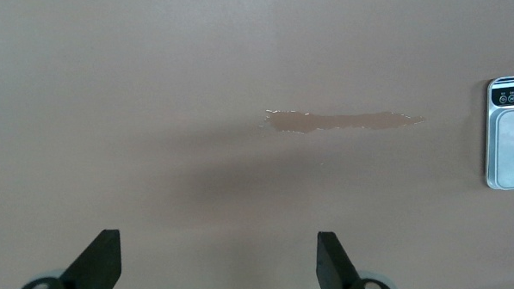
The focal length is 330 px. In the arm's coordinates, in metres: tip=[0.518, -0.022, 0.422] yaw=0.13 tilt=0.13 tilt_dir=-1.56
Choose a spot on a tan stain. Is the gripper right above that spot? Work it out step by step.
Tan stain: at (291, 121)
Where the gripper would land: (239, 95)
Offset right in the image ≈ 0.093 m
Offset up in the image ≈ -0.048 m
Image right, in the arm's axes = (cos(yaw), sin(yaw)) = (cos(0.13), sin(0.13)) = (0.992, 0.130)
Image up, in the arm's axes = (-sin(yaw), cos(yaw)) = (-0.130, 0.992)
Move = offset right × image right + offset up × image up = 0.093 × (0.992, 0.130) + (-0.048) × (-0.130, 0.992) = (0.098, -0.036) m
Target = tip + move = (0.518, -0.022) + (0.098, -0.036) = (0.616, -0.058) m
Distance to move = √(0.098² + (-0.036)²) = 0.104 m
Lined up (within 0.02 m)? 0.104 ≥ 0.02, so no
